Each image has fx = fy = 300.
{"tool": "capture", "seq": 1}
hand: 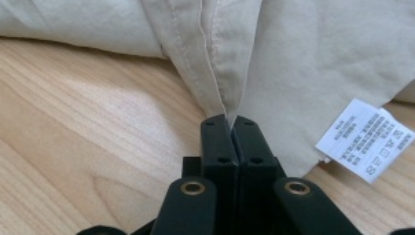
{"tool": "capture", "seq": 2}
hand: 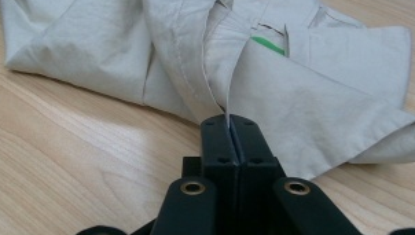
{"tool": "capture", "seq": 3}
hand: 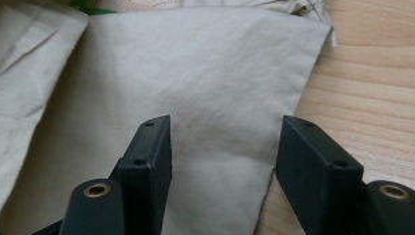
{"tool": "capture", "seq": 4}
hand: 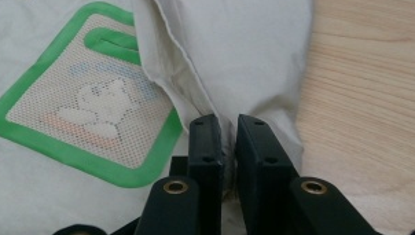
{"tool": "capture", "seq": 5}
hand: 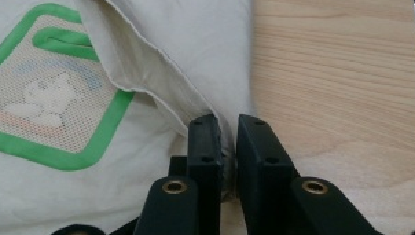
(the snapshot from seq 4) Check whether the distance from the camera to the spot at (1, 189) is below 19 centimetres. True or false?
true
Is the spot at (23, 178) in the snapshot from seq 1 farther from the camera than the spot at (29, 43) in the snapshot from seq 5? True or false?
false
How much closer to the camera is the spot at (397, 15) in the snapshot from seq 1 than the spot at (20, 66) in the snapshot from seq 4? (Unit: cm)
3.1 centimetres
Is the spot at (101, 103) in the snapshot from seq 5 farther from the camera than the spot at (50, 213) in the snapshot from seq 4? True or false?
true
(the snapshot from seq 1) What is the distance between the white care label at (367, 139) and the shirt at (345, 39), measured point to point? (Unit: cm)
approximately 4.3 centimetres
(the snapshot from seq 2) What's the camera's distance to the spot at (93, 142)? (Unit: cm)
approximately 17.7 centimetres
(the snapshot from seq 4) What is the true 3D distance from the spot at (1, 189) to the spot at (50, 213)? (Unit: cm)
approximately 2.5 centimetres
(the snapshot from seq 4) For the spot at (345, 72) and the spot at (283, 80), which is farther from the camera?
the spot at (345, 72)
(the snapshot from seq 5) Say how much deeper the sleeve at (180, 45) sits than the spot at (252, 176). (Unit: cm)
approximately 8.1 centimetres
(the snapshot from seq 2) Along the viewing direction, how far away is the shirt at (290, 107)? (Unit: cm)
approximately 17.7 centimetres
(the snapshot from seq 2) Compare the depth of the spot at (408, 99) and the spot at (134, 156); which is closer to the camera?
the spot at (134, 156)
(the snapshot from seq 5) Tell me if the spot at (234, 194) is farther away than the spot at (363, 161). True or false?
false
